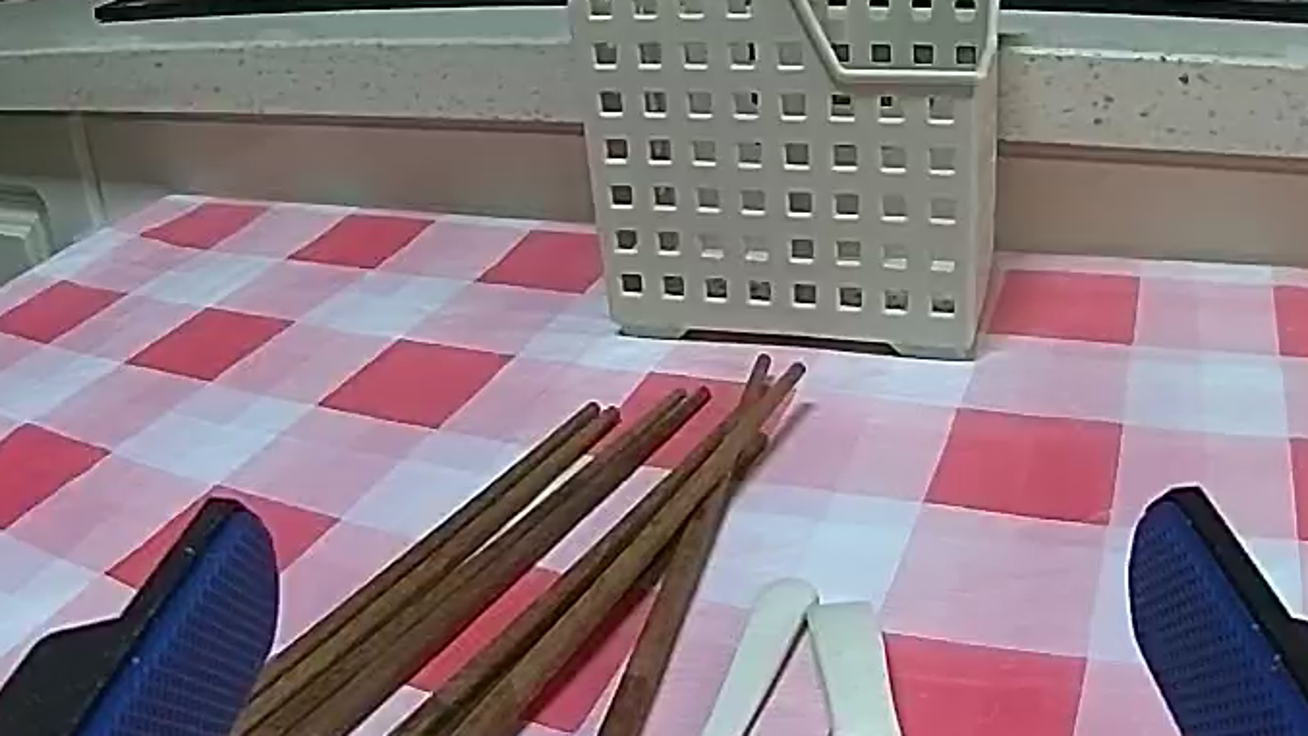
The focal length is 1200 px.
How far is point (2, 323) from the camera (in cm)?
50.8
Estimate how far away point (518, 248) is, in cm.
55.4
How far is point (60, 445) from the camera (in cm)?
40.0
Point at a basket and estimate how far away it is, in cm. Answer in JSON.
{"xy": [789, 159], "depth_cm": 41.5}
